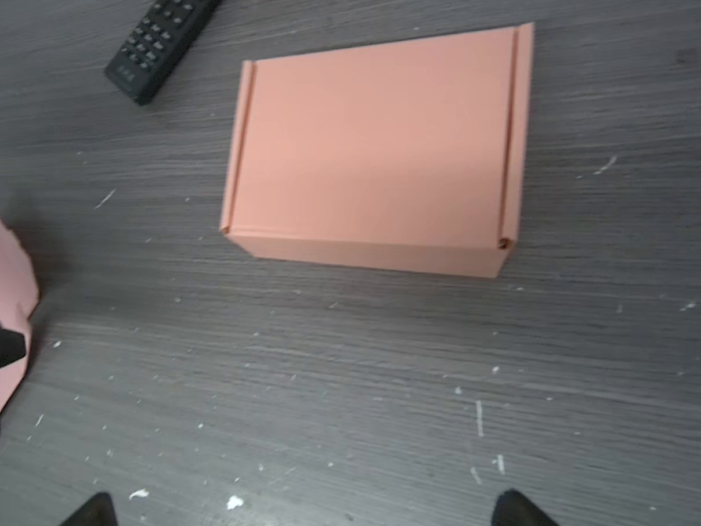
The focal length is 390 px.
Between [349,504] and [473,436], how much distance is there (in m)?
0.077

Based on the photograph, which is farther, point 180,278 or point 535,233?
point 180,278

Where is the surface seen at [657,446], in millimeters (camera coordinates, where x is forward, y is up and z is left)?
(187, -78, -136)

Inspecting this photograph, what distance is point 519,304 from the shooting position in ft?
0.699

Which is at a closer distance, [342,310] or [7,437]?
[342,310]

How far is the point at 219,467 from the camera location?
0.768 feet

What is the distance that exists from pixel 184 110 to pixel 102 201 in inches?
3.85

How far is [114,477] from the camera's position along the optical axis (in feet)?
0.825

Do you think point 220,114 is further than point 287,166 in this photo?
Yes

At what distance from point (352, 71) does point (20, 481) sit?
371mm

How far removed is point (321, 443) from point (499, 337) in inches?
4.49

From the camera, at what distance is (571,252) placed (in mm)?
212

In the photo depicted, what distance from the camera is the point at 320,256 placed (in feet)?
0.750

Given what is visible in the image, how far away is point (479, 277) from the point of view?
22.0cm

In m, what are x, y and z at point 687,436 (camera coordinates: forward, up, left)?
(0.185, -0.072, -0.147)

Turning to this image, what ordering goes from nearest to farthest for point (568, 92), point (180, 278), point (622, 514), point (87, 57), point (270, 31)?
point (622, 514) < point (568, 92) < point (180, 278) < point (270, 31) < point (87, 57)

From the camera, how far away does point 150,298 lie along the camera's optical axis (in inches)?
10.78

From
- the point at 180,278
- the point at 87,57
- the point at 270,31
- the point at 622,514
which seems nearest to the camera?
the point at 622,514

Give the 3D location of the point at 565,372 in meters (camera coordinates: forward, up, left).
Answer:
(0.201, -0.051, -0.104)

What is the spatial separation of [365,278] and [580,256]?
11.1 cm

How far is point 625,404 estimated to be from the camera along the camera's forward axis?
0.633ft

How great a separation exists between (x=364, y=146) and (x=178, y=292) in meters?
0.163

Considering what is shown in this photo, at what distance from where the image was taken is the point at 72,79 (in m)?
0.343
